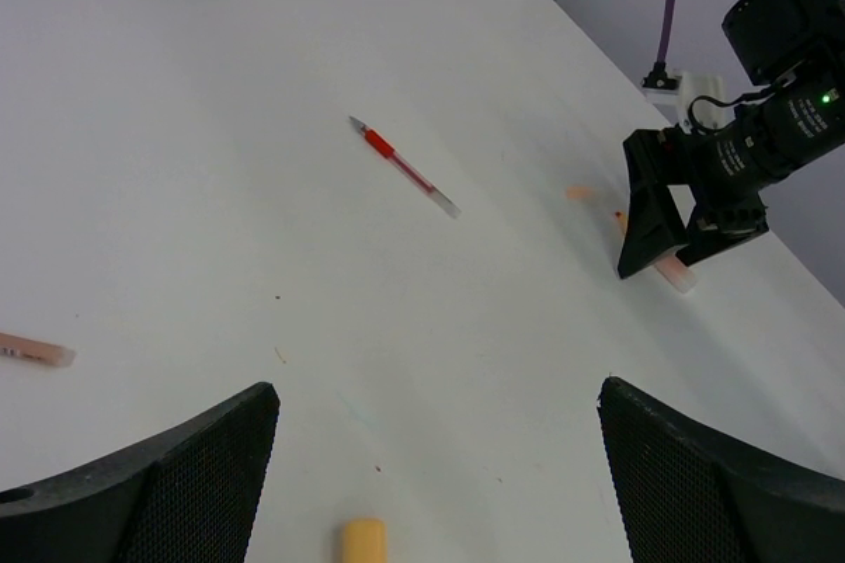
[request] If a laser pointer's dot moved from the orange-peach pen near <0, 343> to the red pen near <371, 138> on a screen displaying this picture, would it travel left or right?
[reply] right
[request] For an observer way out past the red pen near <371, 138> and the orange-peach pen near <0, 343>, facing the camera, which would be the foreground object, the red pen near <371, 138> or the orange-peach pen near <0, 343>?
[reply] the red pen
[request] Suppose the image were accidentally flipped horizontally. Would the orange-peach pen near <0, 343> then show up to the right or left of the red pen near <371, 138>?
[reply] right
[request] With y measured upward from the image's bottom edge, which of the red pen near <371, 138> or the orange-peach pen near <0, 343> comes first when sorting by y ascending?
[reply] the orange-peach pen
